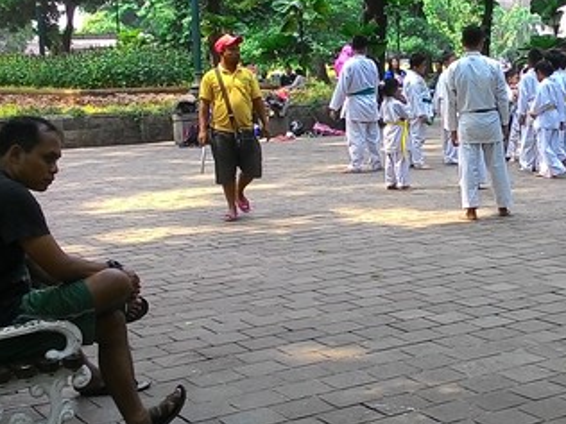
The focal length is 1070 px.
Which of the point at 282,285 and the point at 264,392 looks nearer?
the point at 264,392

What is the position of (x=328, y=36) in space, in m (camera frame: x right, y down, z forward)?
(1.31, -5.01, 30.66)

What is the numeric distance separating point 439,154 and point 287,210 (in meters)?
6.42

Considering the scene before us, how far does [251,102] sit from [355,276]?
3356 mm

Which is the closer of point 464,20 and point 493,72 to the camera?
point 493,72

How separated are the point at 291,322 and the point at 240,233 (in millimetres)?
3340

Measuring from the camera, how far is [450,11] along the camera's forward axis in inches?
1732

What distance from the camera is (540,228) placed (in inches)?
354

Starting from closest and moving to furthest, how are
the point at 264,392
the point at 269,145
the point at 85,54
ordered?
the point at 264,392 < the point at 269,145 < the point at 85,54

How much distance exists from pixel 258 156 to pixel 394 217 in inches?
54.4

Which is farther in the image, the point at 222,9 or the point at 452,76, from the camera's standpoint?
the point at 222,9

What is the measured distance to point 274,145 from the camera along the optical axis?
1925 centimetres

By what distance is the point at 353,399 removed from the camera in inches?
184

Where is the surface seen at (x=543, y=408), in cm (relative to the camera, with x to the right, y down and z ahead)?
(108, 82, 438)

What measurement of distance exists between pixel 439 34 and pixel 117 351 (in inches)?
1338

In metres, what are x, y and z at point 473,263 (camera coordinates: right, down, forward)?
(1.35, 0.37, 7.52)

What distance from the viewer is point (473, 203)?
942 cm

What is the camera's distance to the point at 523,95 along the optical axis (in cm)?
1348

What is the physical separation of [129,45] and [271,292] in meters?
28.7

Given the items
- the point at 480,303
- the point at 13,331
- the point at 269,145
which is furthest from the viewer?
the point at 269,145

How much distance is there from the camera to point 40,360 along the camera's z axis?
390 centimetres

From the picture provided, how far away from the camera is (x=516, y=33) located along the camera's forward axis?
6616cm

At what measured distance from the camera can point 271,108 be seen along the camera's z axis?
21.8 meters
